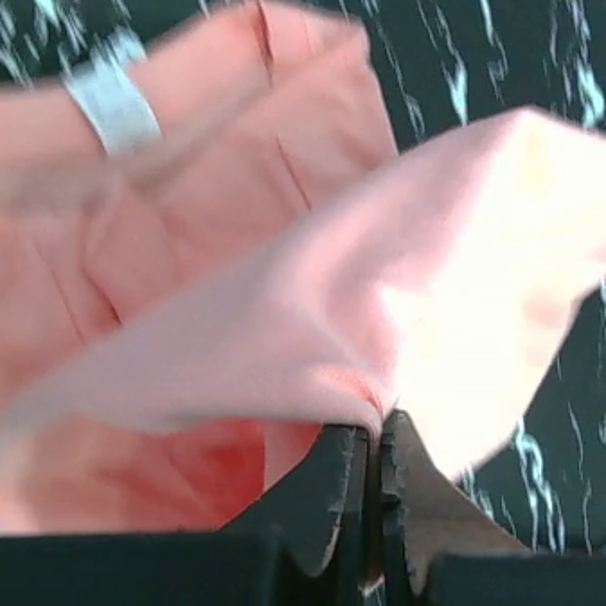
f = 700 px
Splitting the photo down the middle, which half would be safe to throw away if the part of the cloth at (45, 292) is needed, left or right?
Right.
To shove the cloth at (45, 292) toward the middle of the image, which side of it do you press on, left or right?
Left.
